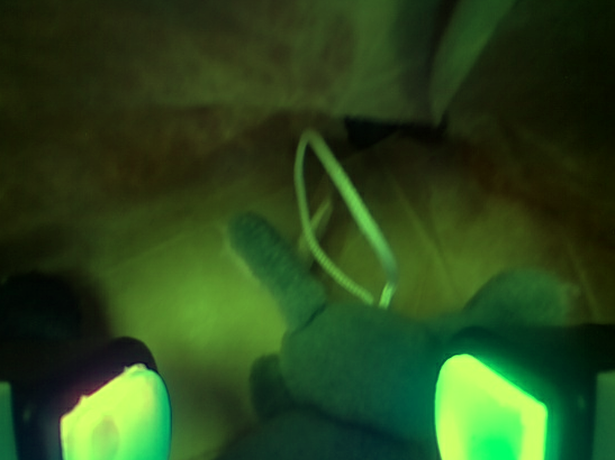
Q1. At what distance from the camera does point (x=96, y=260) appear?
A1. The camera is 0.107 m from point (x=96, y=260).

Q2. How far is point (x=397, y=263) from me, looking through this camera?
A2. Depth: 0.115 m.

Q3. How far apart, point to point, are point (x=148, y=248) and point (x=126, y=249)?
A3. It's about 0.007 m.

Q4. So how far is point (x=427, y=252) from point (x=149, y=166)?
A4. Around 0.089 m, point to point.

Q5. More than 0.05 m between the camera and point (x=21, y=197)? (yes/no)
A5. Yes

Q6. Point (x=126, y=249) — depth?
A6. 0.109 m or so.

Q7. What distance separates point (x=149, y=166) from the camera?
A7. Maybe 0.110 m.

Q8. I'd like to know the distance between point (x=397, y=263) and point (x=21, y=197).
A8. approx 0.111 m

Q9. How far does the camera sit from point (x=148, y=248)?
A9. It's about 0.109 m away.

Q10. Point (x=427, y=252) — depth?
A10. Roughly 0.116 m from the viewpoint.

